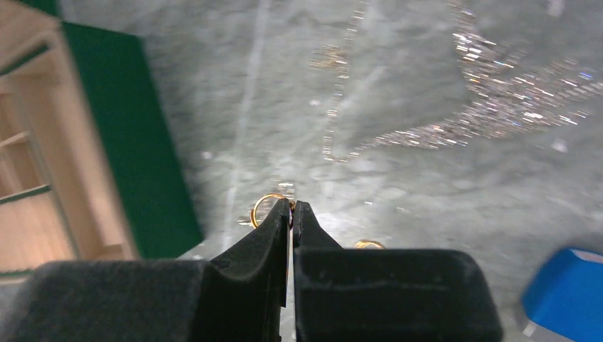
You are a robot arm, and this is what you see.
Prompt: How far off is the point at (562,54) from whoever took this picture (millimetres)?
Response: 147 mm

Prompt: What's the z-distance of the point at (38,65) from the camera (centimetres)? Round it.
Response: 21 cm

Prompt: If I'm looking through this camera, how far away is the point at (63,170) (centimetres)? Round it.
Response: 23 cm

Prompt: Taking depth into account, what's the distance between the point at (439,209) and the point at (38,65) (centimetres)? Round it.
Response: 28 cm

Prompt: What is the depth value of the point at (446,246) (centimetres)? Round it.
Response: 19 cm

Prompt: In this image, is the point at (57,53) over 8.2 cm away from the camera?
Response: yes

